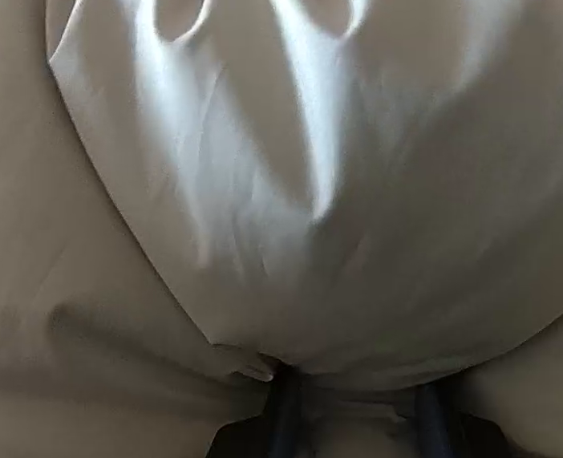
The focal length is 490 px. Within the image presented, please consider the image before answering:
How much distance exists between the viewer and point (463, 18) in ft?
0.20

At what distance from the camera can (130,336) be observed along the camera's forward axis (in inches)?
3.66

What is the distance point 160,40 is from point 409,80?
4.3 cm

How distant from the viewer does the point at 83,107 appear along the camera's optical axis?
0.09 metres

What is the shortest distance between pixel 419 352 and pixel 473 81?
0.176 feet

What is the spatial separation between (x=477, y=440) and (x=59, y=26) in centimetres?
12.1

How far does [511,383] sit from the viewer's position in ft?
0.30

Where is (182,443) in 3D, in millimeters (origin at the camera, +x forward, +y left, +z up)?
(101, 23, -47)

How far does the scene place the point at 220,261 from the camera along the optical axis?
0.08 meters

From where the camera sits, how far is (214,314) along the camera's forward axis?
0.292 ft

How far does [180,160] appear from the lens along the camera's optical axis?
8.1 centimetres

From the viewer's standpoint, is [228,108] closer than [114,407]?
Yes

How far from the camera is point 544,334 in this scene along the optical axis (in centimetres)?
8.8

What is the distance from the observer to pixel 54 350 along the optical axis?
3.50 inches

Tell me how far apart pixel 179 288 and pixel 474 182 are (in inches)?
2.18

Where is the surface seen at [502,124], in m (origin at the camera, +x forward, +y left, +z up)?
(0.065, -0.032, 0.016)

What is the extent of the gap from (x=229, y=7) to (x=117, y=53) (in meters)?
0.03

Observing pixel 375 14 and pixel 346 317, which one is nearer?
pixel 375 14

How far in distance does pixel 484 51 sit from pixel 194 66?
4.4 centimetres

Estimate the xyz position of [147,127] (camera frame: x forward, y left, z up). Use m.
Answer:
(0.084, 0.024, 0.018)

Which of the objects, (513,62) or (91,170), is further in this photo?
(91,170)
